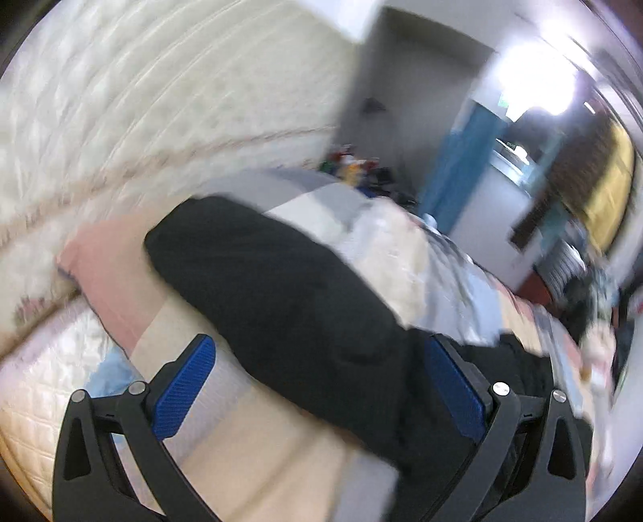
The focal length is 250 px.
Given 34 cm, is the spot at pixel (342, 466) nearer the camera than that? Reply YES or NO.
Answer:
YES
Given 20 cm, is the spot at pixel (270, 251) nearer the camera than that? Reply YES or NO.
Answer:
NO
Given 200 cm, is the spot at pixel (355, 175) nearer the camera than that? Reply YES or NO.
Answer:
YES
Given 22 cm, is the spot at pixel (307, 211) nearer the camera than that? Reply YES or NO.
Answer:
NO
Given 30 cm, is the spot at pixel (234, 425) nearer the camera than that? Reply YES or NO.
Answer:
YES
Given 50 cm, is the spot at pixel (271, 209) nearer the camera than that? Reply YES or NO.
Answer:
YES
Looking at this photo, what's the depth of the spot at pixel (292, 437)? Measure in cm. Just the number.
Answer:
20.3
